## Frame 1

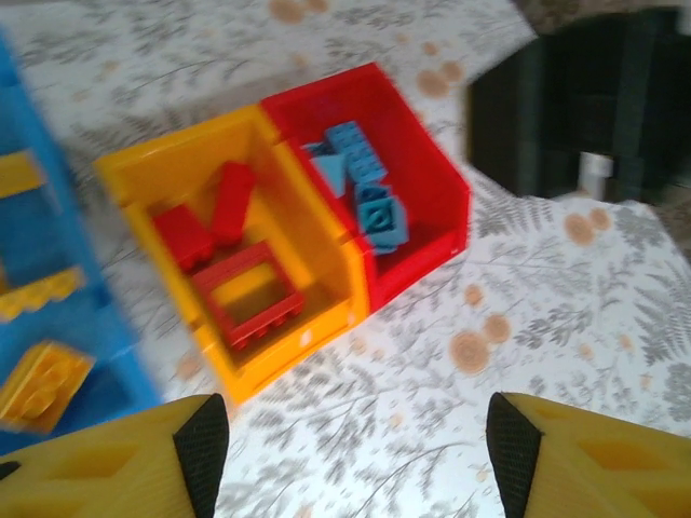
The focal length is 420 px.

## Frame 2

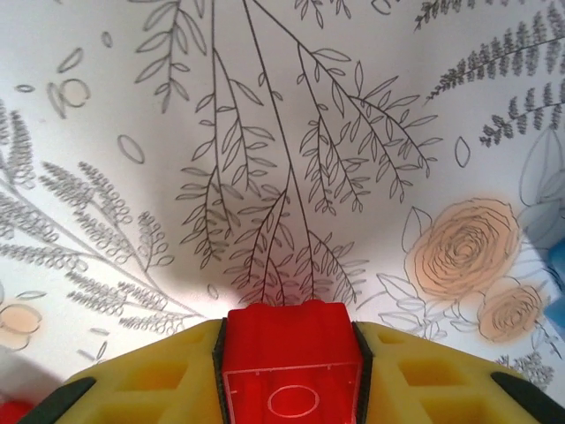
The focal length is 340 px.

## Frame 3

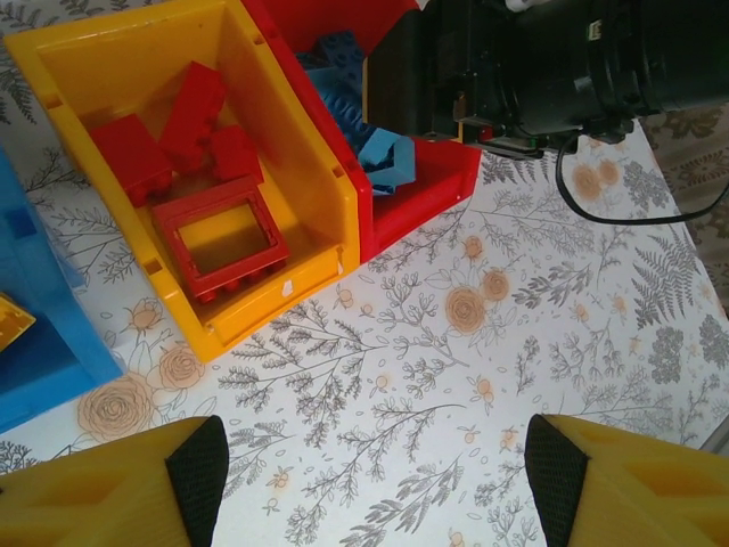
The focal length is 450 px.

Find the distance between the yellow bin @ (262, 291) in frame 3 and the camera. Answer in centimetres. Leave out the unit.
26.2
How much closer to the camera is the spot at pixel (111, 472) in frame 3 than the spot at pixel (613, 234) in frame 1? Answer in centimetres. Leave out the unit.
42.7
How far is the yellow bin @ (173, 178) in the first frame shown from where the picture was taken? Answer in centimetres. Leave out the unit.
31.1
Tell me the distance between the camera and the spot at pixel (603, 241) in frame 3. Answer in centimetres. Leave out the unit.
46.0
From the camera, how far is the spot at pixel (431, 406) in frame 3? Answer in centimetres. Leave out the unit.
34.4
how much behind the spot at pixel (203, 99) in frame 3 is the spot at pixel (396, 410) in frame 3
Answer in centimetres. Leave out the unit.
5.3
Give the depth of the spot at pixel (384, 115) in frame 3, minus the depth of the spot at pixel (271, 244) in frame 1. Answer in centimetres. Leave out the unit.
-12.8
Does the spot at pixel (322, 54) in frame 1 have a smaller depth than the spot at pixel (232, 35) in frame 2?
no
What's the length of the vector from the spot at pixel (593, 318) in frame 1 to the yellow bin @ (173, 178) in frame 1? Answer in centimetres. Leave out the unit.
43.0
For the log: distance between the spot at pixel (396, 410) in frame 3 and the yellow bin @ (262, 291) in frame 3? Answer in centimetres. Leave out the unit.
14.2
